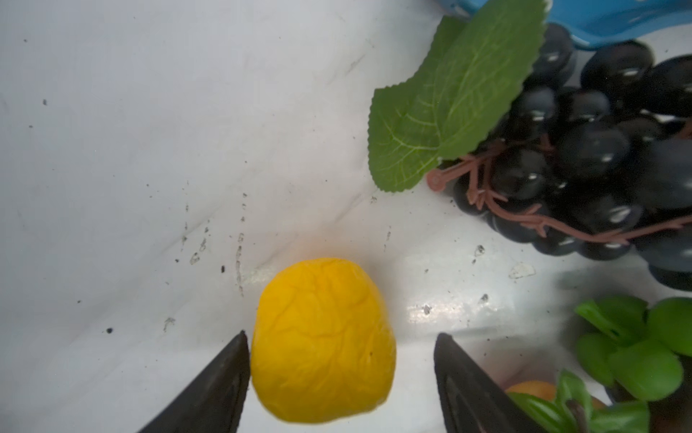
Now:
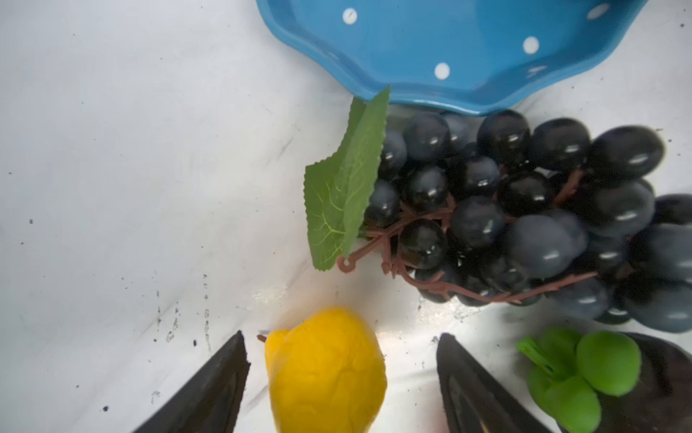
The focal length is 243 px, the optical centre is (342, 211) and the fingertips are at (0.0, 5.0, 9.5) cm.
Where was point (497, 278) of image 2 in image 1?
[598, 217]
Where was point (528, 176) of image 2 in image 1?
[637, 117]
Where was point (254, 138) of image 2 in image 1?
[322, 47]
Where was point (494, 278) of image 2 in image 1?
[594, 217]
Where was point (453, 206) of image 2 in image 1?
[547, 144]
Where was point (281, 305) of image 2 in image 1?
[326, 239]
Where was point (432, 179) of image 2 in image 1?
[545, 101]
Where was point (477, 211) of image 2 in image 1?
[601, 133]
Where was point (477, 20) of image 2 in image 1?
out of view
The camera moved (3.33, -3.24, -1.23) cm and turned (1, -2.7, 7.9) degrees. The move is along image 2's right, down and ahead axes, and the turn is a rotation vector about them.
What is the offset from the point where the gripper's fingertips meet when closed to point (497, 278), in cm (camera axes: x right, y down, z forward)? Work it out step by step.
Same point in image 1: (598, 217)
Lens distortion: small
With the camera's turn undone = (598, 217) rotated by (-1, 2.7, -7.9) degrees = (622, 184)
Parallax in x = 622 − 497 = 125 px
Pixels from centre = 622 − 342 = 280 px
Depth = (focal length × move right − pixels from centre × move ahead) / parallax = (243 × 3.33 − 280 × (-1.23)) / 125 = (809.19 − (-344.4)) / 125 = 1153.59 / 125 = 9.2 cm
Right of the camera = (x − centre x) × depth / focal length = (497 − 342) × 9.2 / 243 = 5.9 cm
Down from the camera = (y − centre y) × depth / focal length = (278 − 211) × 9.2 / 243 = 2.5 cm
From the fingertips = (right, down, depth) − fingertips = (5.9, 2.5, 9.2) − (0.0, 5.0, 9.5) = (5.9, -2.5, -0.3) cm
Between the fingers? no
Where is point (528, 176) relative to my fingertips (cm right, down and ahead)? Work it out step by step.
Same point in image 1: (637, 117)
Lens distortion: small
With the camera's turn undone = (637, 117) rotated by (-1, 2.7, -7.9) degrees = (648, 74)
Parallax in x = 648 − 528 = 120 px
Pixels from centre = 648 − 342 = 306 px
Depth = (focal length × move right − pixels from centre × move ahead) / parallax = (243 × 3.33 − 306 × (-1.23)) / 120 = (809.19 − (-376.38)) / 120 = 1185.57 / 120 = 9.9 cm
Right of the camera = (x − centre x) × depth / focal length = (528 − 342) × 9.9 / 243 = 7.6 cm
Down from the camera = (y − centre y) × depth / focal length = (176 − 211) × 9.9 / 243 = -1.4 cm
From the fingertips = (right, down, depth) − fingertips = (7.6, -1.4, 9.9) − (0.0, 5.0, 9.5) = (7.6, -6.4, 0.4) cm
Between the fingers? no
